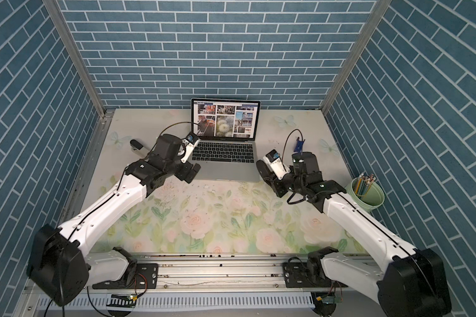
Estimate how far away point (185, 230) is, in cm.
85.0
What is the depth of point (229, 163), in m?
1.024
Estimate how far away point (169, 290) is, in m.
0.722
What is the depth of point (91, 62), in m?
1.046
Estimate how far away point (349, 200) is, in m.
0.555
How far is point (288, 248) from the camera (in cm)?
81.3
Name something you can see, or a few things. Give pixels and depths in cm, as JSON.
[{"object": "coloured pencils bundle", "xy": [364, 182], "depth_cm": 78.1}]
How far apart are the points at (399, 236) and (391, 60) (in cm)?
61.1
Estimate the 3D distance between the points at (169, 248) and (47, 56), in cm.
80.9
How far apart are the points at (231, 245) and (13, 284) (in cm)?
67.4
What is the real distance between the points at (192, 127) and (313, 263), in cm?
67.4
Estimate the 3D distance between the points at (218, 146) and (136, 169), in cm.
56.4
